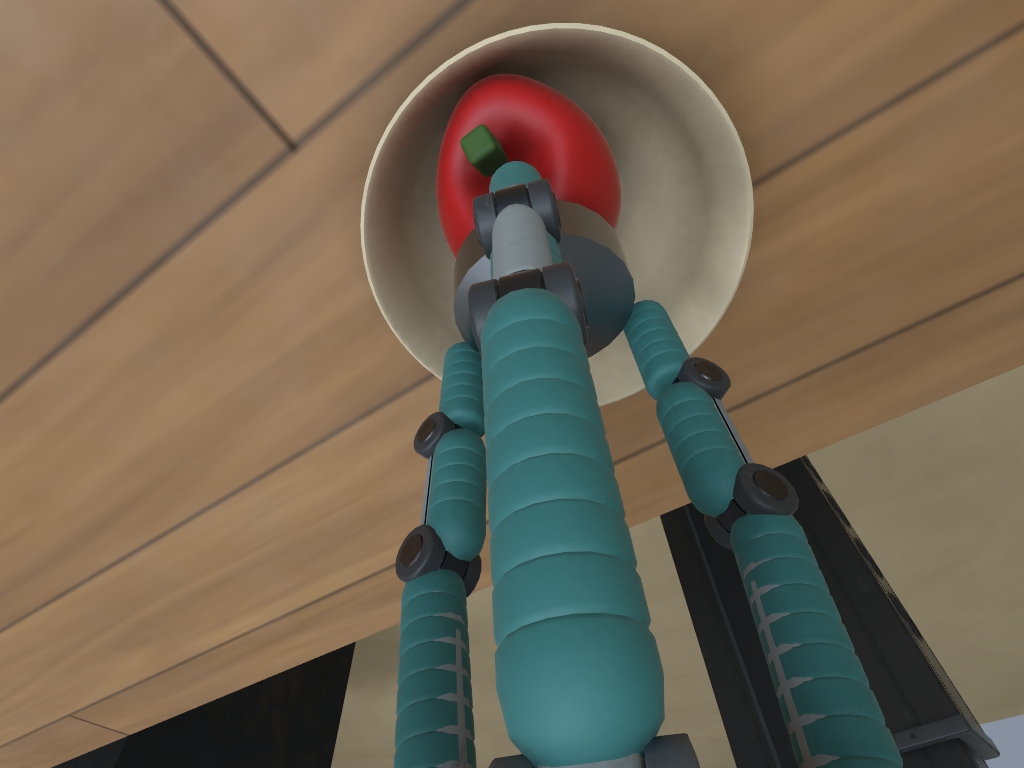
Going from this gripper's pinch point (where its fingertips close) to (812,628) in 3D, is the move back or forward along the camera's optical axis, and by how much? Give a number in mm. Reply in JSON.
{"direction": "back", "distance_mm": 73}

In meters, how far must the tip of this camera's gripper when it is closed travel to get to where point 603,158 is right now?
0.060

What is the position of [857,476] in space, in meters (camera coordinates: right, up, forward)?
(1.027, -0.275, 1.612)

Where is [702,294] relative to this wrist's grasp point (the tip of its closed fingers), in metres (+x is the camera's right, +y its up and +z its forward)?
(0.071, 0.016, 0.058)

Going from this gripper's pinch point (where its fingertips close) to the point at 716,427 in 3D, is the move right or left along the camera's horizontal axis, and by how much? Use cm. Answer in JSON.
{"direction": "right", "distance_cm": 4.2}

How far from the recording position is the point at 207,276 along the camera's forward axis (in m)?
0.274

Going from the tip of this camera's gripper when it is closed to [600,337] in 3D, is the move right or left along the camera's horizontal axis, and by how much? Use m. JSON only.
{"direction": "right", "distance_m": 0.019}

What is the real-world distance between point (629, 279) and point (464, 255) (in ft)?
0.174

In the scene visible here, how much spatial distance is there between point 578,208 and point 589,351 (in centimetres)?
5.0

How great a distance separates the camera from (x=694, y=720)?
8.803 ft

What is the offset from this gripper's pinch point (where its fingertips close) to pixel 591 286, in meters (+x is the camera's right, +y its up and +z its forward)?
(0.014, 0.008, -0.008)

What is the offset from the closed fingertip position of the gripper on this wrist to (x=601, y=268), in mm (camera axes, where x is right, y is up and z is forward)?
(16, 13, -10)

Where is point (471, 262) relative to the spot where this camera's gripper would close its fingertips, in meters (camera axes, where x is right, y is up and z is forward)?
(-0.023, 0.015, -0.009)

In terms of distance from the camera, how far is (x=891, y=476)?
5.302 ft

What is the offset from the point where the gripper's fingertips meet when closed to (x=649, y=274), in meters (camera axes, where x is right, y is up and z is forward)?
(0.054, 0.029, 0.080)

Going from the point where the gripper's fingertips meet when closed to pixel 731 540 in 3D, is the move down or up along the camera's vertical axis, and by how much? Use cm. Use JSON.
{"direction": "down", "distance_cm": 5.9}

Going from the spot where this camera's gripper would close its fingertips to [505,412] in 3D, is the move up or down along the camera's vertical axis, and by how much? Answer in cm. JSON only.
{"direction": "down", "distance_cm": 2.6}

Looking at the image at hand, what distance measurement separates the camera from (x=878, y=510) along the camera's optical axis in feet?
5.621

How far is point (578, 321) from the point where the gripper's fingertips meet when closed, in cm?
9.0

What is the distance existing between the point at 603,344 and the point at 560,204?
5.1 cm
